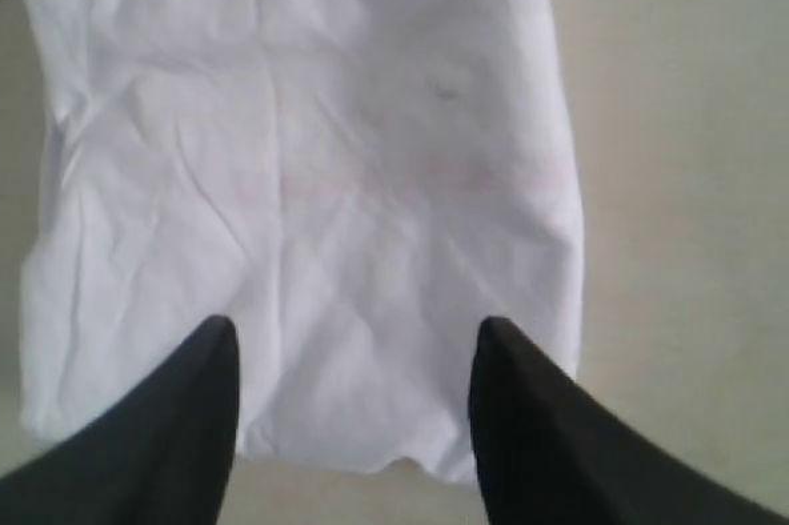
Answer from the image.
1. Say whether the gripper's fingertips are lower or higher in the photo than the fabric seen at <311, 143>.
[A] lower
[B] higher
A
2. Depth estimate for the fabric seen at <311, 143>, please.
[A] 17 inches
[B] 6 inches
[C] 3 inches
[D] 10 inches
D
